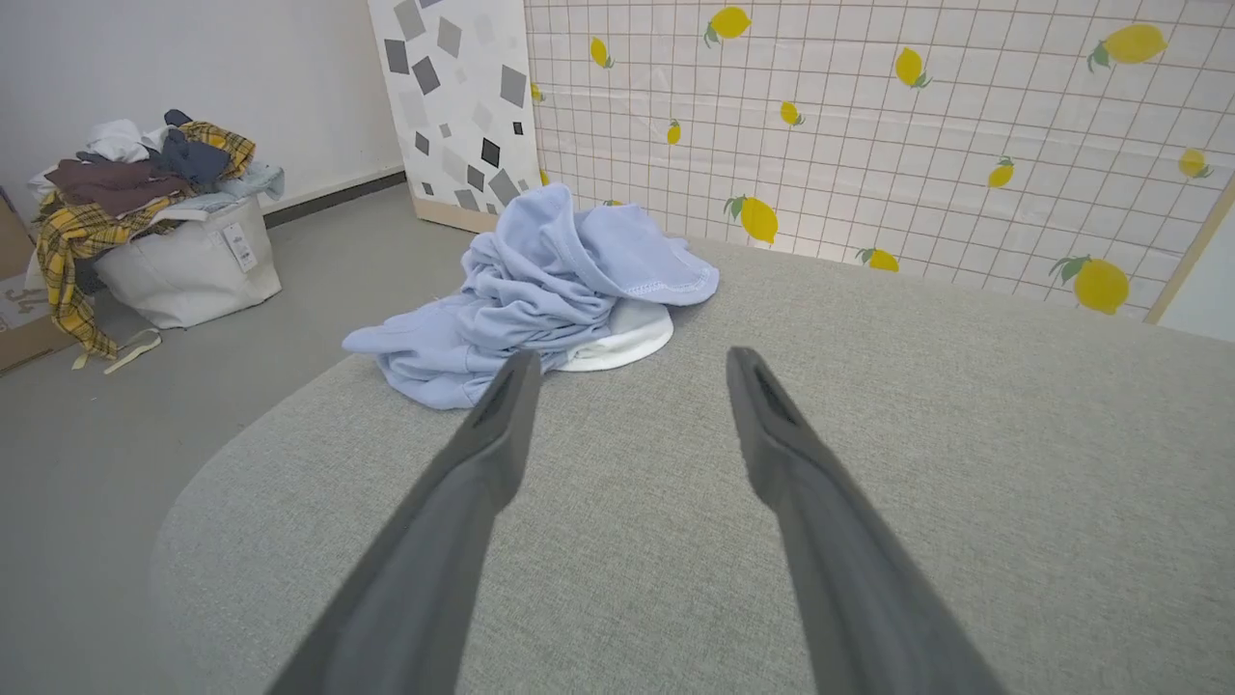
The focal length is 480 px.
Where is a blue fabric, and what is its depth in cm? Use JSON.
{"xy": [563, 259], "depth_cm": 29.9}
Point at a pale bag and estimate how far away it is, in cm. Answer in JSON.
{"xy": [195, 273], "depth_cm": 99.5}
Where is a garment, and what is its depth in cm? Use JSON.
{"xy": [118, 184], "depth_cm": 84.5}
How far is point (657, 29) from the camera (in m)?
0.87
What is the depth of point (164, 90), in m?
1.17
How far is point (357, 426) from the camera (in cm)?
30.1
